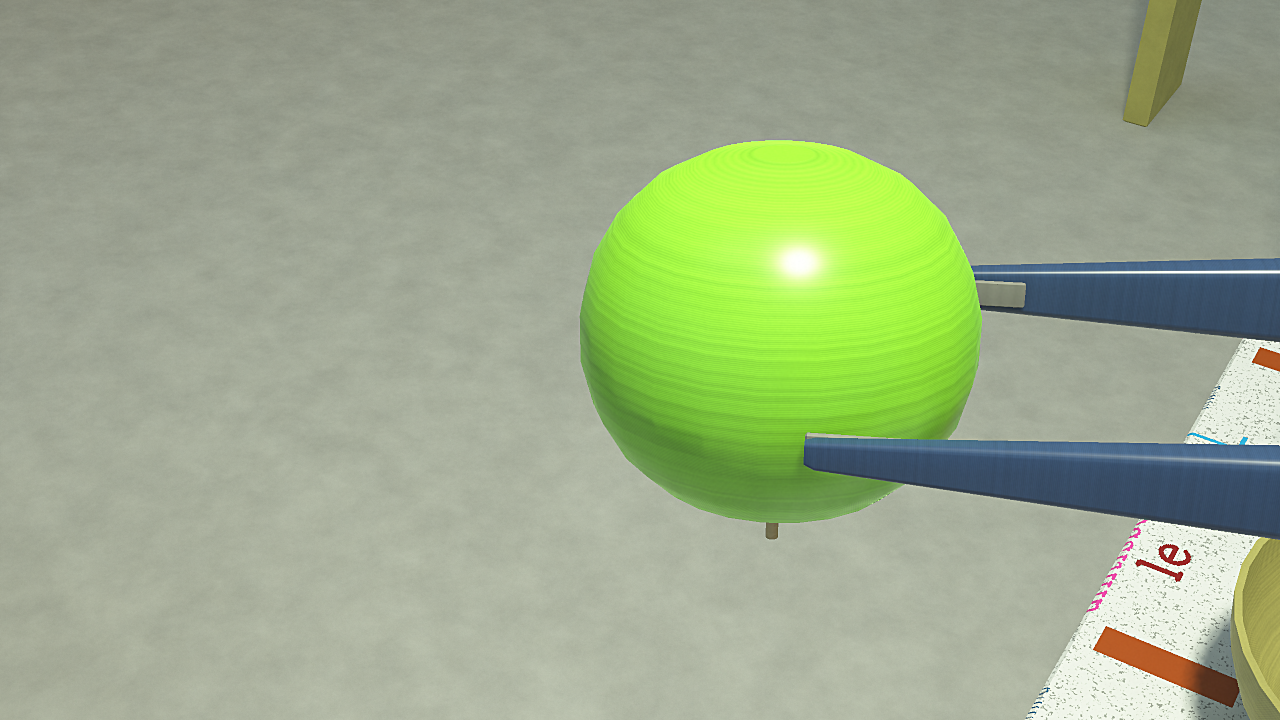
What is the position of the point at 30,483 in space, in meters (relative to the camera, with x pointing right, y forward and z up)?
(-0.736, 2.005, -0.149)

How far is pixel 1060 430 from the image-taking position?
2.154 m

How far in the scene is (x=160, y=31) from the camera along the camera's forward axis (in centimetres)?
304.0

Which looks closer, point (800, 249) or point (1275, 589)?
point (800, 249)

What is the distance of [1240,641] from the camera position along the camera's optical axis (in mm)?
611

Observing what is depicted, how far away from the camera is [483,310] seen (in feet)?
7.668

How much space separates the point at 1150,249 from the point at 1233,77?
0.679 metres

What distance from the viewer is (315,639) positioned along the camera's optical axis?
181.0 centimetres

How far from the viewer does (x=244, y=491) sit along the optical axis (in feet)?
6.581

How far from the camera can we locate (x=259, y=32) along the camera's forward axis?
3.050 metres

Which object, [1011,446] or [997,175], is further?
[997,175]

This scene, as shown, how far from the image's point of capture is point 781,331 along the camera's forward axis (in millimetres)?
279

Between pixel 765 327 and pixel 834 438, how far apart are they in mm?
22

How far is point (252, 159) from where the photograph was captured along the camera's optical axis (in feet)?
8.746

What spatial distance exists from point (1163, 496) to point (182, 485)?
186.1 centimetres

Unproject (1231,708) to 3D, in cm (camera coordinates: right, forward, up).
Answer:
(24.2, 67.8, -14.2)

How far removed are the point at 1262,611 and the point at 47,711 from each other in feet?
4.534

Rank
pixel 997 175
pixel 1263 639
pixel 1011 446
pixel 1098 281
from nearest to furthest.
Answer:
1. pixel 1011 446
2. pixel 1098 281
3. pixel 1263 639
4. pixel 997 175

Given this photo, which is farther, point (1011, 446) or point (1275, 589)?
point (1275, 589)

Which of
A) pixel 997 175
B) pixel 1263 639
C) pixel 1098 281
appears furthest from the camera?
pixel 997 175

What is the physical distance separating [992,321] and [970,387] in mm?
2099

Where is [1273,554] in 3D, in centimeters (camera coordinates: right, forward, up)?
(25.4, 66.7, -7.8)

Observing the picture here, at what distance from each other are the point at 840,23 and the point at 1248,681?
2673 millimetres
